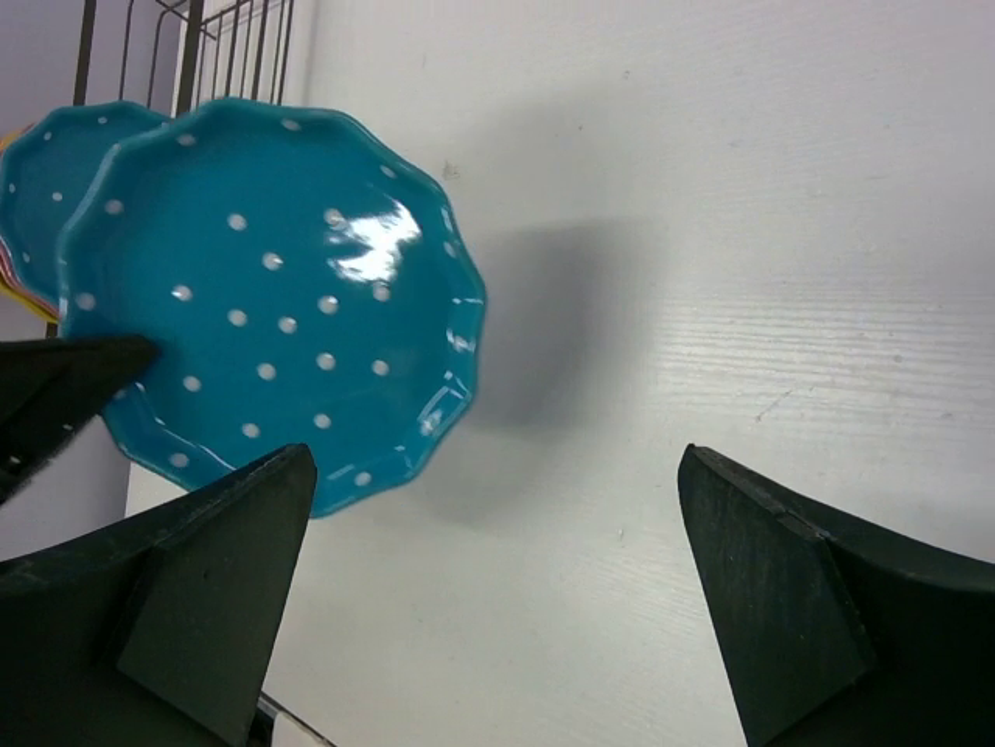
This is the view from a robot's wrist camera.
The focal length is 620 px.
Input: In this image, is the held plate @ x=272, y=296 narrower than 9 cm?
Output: No.
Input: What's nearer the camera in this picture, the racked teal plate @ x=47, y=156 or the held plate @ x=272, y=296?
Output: The held plate.
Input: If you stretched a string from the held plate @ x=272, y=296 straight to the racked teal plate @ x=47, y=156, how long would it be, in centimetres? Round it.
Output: About 35 cm, straight-line.
